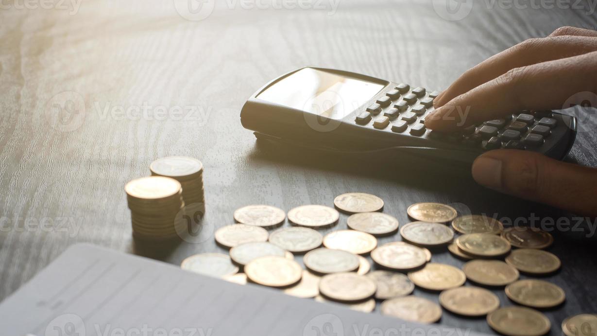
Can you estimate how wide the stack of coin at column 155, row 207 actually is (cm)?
Probably around 2.5 cm.
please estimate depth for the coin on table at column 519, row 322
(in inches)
Looks like 14.4 in.
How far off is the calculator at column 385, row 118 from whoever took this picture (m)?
Around 0.483 m.
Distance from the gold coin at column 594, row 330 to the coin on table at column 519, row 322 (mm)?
~26 mm
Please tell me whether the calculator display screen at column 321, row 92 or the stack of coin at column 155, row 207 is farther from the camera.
The calculator display screen is more distant.
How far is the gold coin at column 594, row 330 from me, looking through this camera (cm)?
About 36.3 cm from the camera.
